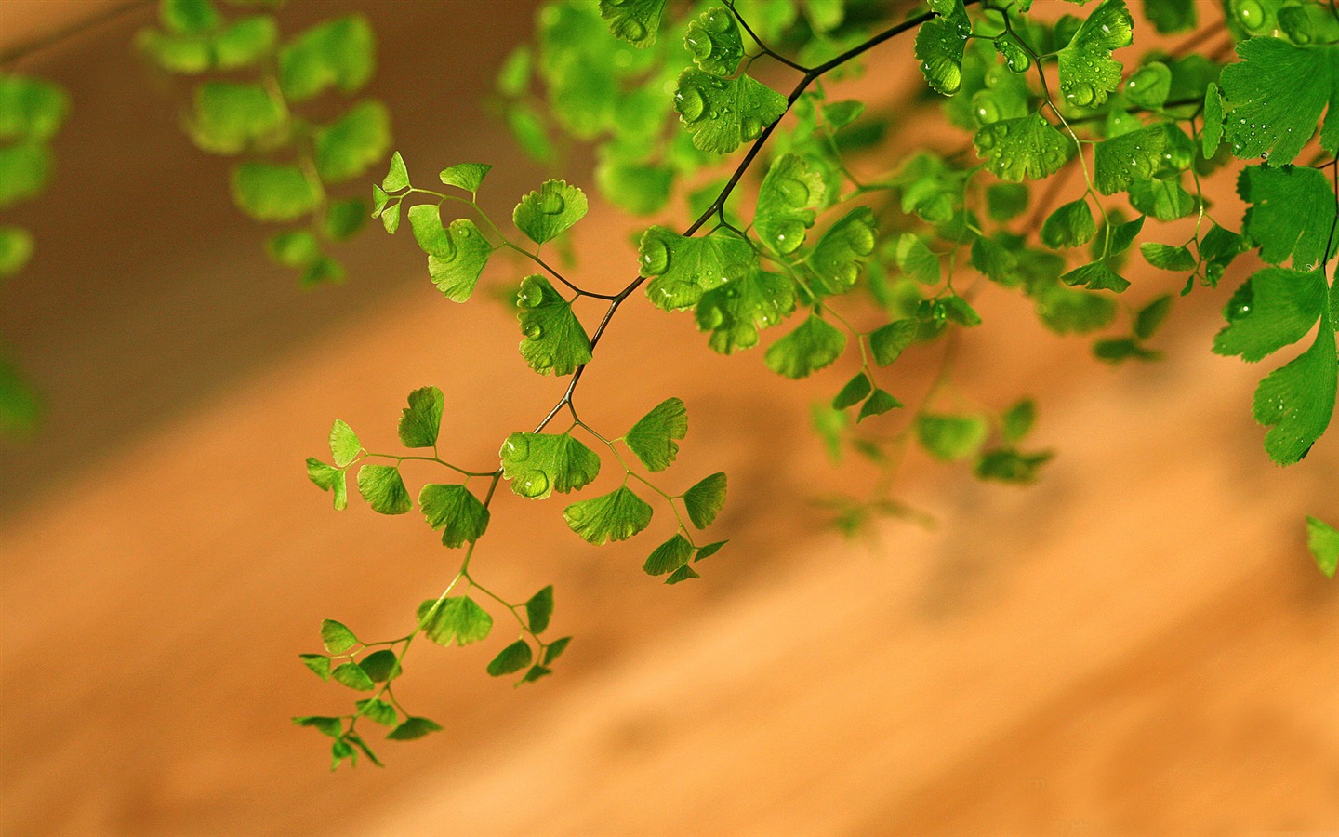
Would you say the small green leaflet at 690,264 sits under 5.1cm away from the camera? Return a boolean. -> false
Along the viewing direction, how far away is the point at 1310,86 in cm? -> Roughly 11.0cm.
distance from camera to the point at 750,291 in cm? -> Estimated at 11.7cm.
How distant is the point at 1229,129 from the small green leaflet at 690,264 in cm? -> Approximately 5.6cm.
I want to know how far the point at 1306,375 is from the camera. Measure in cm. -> It's roughly 11.7cm from the lens.
